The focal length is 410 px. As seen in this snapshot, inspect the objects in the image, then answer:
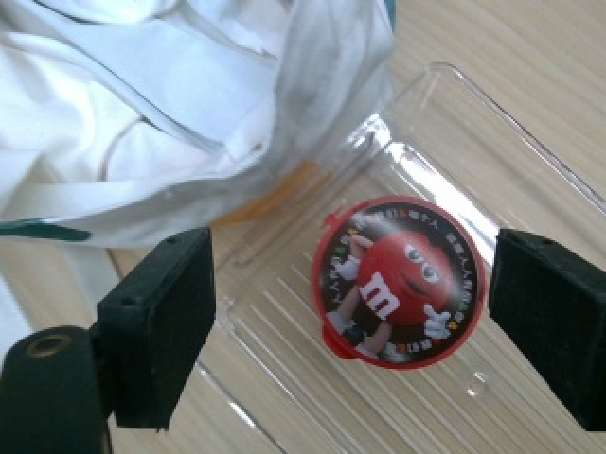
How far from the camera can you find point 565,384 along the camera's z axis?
0.074 meters

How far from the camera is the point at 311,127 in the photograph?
0.502 ft

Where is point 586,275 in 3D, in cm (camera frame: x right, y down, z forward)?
(5.2, 0.9, 7.4)

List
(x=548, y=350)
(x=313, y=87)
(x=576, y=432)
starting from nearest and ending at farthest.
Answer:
(x=548, y=350) → (x=313, y=87) → (x=576, y=432)

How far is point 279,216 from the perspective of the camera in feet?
0.777

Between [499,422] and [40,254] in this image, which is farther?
[40,254]

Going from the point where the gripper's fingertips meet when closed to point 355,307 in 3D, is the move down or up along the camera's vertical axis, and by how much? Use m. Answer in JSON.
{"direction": "down", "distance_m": 0.023}

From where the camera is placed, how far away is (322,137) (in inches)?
6.35

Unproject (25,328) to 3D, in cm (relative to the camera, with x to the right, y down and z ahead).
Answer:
(-10.8, 3.9, 16.3)

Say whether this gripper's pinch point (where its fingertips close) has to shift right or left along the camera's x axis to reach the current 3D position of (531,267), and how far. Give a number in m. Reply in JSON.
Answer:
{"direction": "right", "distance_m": 0.035}

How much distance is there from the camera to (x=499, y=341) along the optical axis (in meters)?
0.222

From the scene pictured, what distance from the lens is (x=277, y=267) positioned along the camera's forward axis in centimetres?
23.2

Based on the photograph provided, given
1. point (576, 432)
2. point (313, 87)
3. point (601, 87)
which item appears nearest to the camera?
point (313, 87)

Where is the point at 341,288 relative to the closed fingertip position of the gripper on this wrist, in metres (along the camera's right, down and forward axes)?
(0.002, 0.016, 0.038)

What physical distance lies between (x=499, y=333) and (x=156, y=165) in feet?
0.688

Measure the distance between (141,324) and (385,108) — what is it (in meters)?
0.209

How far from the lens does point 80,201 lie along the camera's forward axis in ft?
0.697

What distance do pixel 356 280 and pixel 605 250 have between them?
17.3cm

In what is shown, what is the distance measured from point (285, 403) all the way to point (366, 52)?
17.7 centimetres

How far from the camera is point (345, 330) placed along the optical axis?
5.83 inches

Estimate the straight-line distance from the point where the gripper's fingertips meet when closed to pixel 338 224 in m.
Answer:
0.044

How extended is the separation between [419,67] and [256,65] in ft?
0.327

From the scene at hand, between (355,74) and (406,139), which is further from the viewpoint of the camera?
(406,139)

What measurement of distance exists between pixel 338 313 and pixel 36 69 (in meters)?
0.233

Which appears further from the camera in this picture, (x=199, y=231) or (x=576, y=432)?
(x=576, y=432)

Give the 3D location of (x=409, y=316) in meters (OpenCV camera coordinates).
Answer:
(0.039, 0.032, 0.147)

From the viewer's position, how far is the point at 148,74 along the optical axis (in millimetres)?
239
